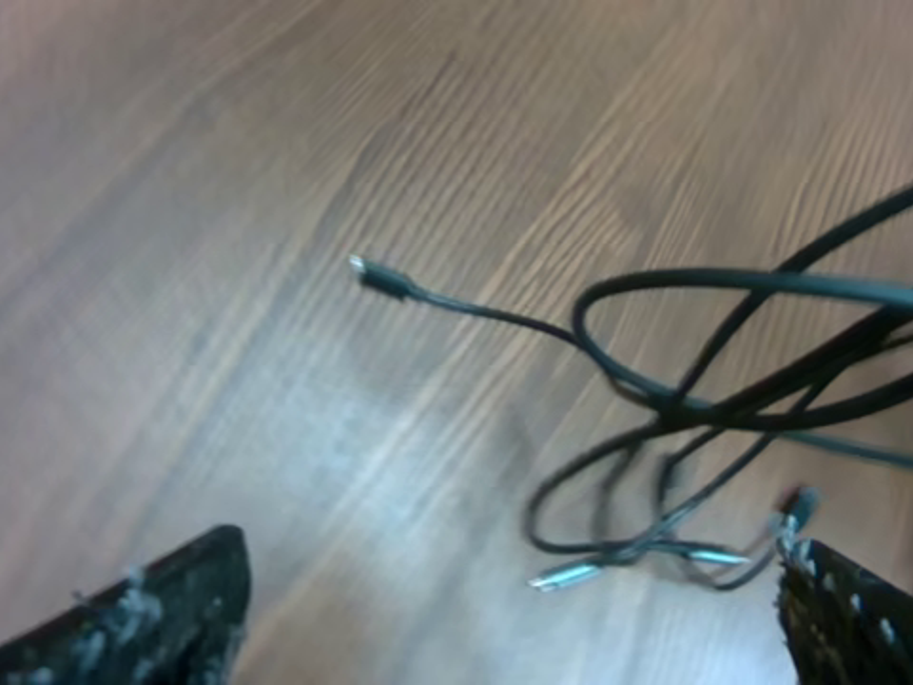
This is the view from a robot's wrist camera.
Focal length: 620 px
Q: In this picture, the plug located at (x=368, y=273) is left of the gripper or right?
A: left
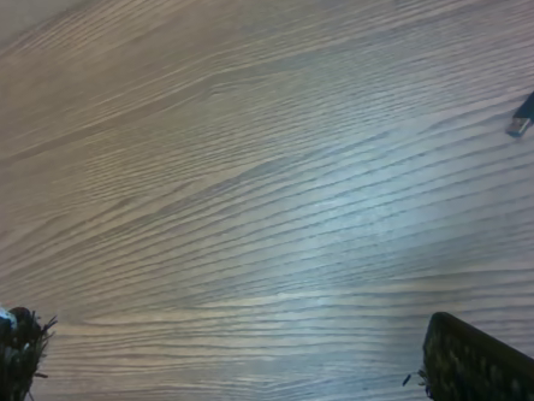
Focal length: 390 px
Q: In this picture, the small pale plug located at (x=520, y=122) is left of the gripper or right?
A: right
